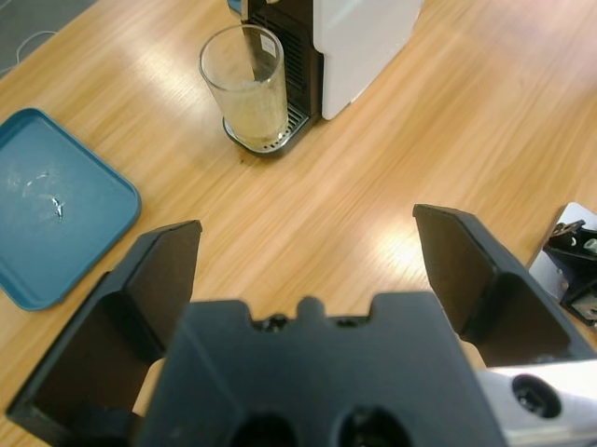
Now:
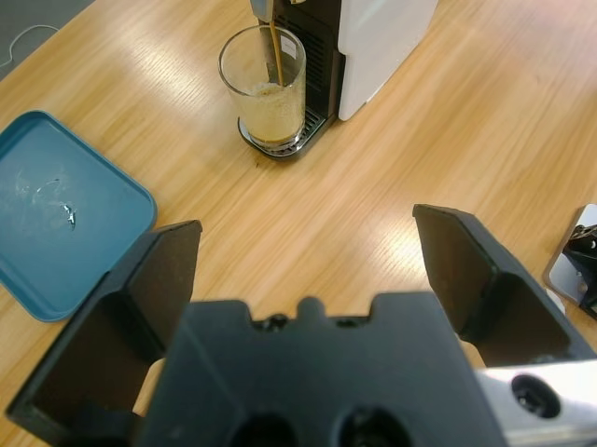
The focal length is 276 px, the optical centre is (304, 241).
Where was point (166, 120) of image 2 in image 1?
[155, 118]
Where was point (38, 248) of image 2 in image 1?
[26, 239]
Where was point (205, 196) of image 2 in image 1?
[190, 191]
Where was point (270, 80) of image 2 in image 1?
[255, 79]
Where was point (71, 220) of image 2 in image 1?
[58, 212]
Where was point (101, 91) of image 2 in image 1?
[94, 90]
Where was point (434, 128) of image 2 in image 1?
[416, 128]
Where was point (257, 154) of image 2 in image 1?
[242, 150]
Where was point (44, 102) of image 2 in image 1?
[39, 100]
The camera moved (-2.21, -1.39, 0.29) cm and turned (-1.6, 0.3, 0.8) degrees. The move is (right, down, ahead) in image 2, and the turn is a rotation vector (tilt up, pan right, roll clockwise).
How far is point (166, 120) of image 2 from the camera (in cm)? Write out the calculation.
Same point in image 1: (155, 118)
Lens distortion: small
Without the rotation = (155, 118) rotated by (1.6, -0.3, -0.8) degrees = (149, 110)
Shift in x = 149 − 166 = -17 px
Pixels from centre = 149 − 304 = -155 px
Depth = (focal length × move right − pixels from centre × move ahead) ÷ shift = (276 × (-2.21) − (-155) × 0.29) ÷ (-17) = (-609.96 − (-44.95)) ÷ (-17) = -565.01 ÷ (-17) = 33.2 cm
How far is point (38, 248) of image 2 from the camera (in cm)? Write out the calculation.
Same point in image 1: (26, 239)
Lens distortion: too large to triangulate
Estimated depth ≈ 30.0 cm
